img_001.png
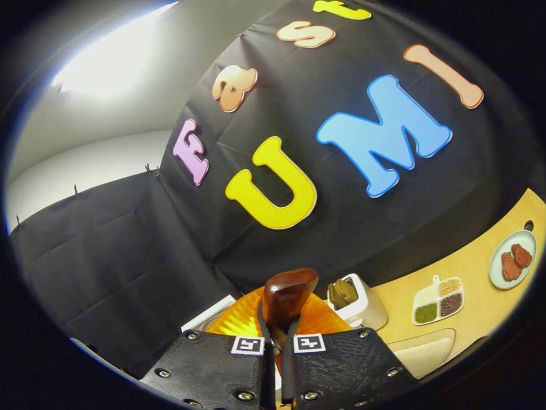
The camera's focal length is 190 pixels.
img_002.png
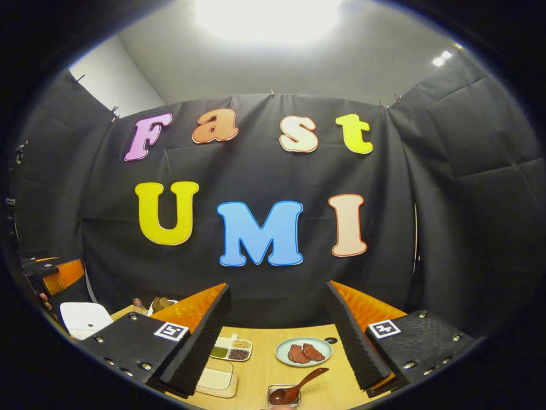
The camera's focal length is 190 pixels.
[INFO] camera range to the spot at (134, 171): 70.9cm
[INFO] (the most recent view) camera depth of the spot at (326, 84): 142.8cm
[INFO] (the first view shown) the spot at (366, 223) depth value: 50.2cm
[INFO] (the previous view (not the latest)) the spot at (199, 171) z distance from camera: 78.7cm
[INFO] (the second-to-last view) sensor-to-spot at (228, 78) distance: 54.8cm
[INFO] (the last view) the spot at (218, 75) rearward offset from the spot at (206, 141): 59.7cm
